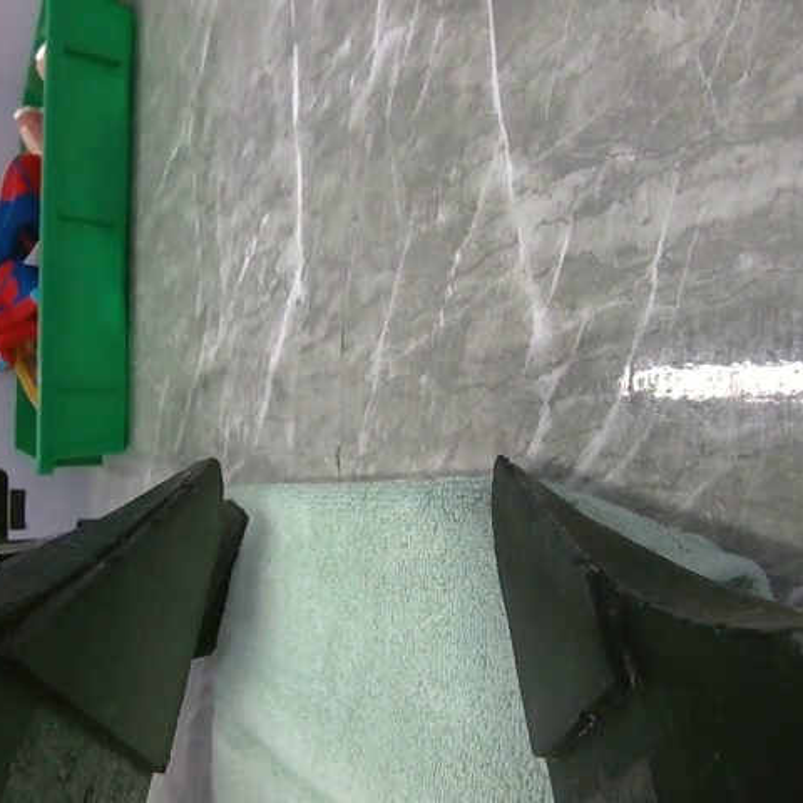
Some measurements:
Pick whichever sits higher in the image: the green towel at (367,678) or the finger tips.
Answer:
The finger tips are higher in the image.
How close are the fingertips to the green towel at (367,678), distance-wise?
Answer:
83mm from the fingertips.
